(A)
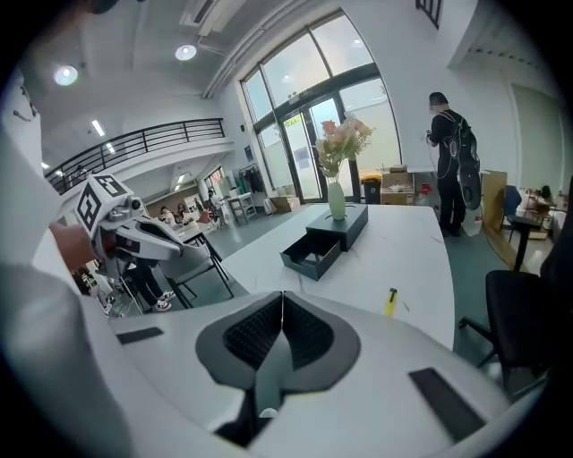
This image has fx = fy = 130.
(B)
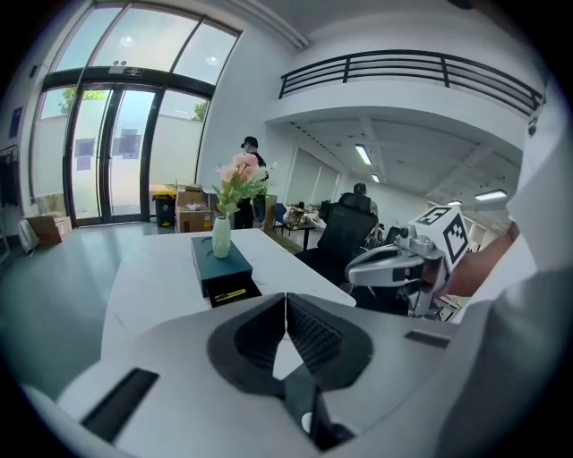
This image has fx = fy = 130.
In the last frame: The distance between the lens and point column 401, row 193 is 4.0 metres.
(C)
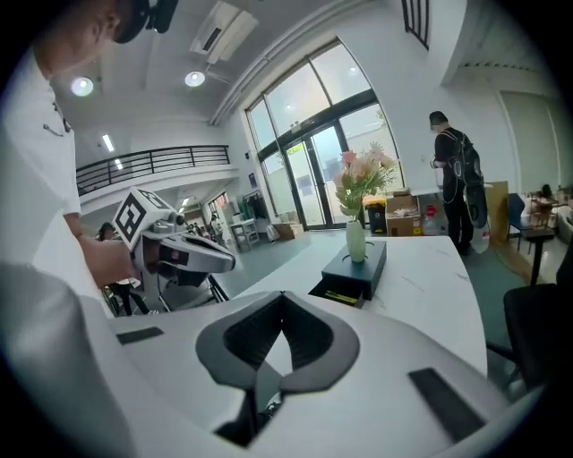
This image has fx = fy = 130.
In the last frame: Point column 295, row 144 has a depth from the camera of 3.2 metres.
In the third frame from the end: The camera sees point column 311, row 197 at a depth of 3.6 metres.
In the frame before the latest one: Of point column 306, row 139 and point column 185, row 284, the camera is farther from point column 306, row 139.
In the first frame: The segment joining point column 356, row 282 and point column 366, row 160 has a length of 3.0 metres.
